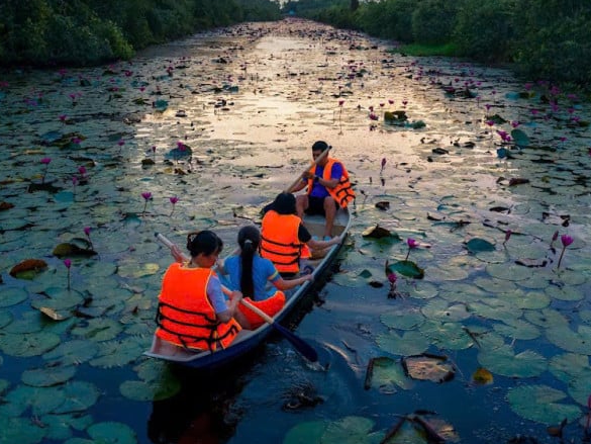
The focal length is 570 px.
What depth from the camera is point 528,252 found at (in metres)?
6.91

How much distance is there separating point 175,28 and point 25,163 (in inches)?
1610

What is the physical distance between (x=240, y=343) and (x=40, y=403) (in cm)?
153

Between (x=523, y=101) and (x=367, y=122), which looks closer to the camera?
(x=367, y=122)

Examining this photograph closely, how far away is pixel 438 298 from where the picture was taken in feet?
19.2

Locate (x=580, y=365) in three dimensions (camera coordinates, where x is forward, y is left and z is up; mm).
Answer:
(4796, -2360, -1187)

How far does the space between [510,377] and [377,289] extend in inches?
70.1

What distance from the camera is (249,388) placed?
180 inches

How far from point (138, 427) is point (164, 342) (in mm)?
657

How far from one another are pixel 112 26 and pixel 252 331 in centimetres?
2579

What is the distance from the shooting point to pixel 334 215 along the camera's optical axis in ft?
24.1

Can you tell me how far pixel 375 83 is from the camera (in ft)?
75.9

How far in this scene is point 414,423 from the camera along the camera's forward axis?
4.01 m

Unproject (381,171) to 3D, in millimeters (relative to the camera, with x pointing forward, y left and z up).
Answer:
(10145, -1524, 903)

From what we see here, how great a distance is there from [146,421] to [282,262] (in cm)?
222

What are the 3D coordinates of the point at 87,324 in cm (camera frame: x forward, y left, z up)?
(525, 192, -94)

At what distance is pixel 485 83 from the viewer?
22.9 metres

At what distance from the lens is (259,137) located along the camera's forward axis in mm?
13067

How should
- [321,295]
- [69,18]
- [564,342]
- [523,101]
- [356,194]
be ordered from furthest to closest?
[69,18] > [523,101] > [356,194] > [321,295] > [564,342]

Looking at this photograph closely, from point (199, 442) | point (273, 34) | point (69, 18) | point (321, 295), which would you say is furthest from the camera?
point (273, 34)

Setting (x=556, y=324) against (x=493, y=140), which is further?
(x=493, y=140)

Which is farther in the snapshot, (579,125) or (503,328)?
(579,125)

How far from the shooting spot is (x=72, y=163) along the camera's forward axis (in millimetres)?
10390
